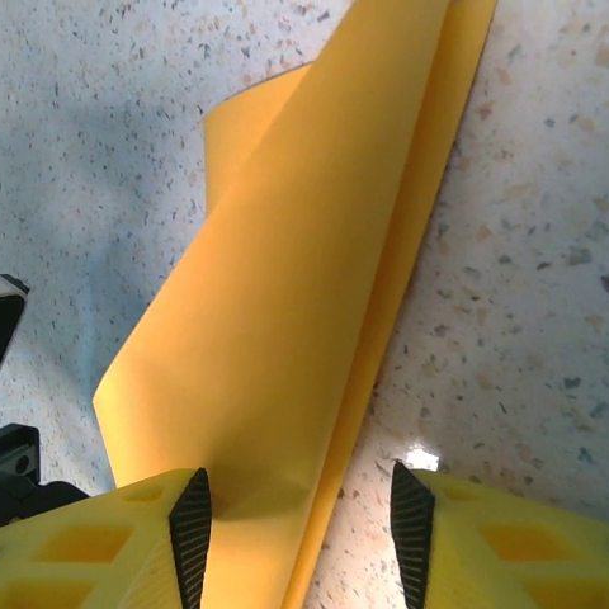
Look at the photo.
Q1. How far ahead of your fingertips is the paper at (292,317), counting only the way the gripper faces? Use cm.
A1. 2.0 cm

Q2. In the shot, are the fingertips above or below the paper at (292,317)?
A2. below

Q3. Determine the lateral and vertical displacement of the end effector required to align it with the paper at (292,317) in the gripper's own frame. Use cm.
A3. 0.2 cm to the left, 2.7 cm up

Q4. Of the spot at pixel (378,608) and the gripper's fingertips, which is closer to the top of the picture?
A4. the gripper's fingertips

